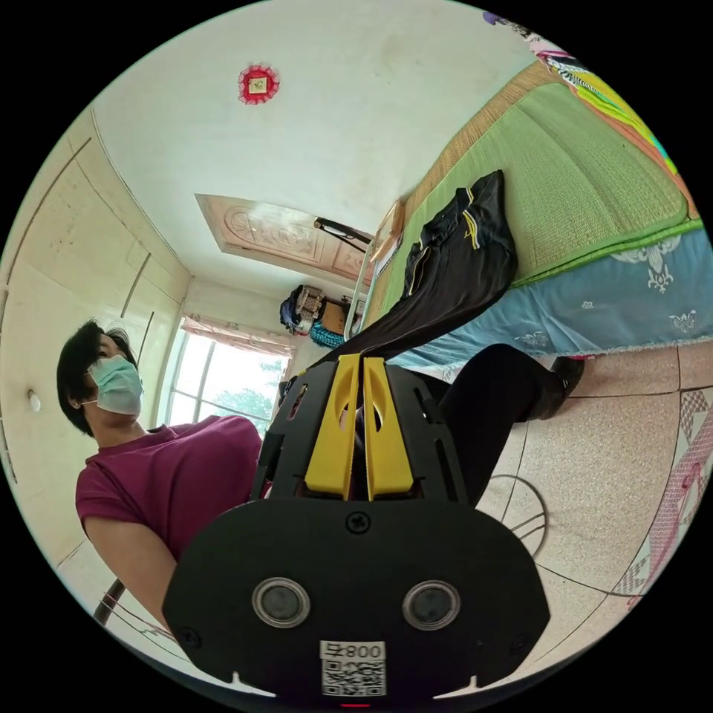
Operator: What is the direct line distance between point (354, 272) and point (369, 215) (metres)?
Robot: 1.09 m
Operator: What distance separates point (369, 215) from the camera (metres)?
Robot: 1.38 m
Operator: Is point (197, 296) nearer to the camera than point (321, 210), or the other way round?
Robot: point (321, 210)
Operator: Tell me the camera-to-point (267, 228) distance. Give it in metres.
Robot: 1.86 m
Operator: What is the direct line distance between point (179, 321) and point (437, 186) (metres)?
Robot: 4.41 m
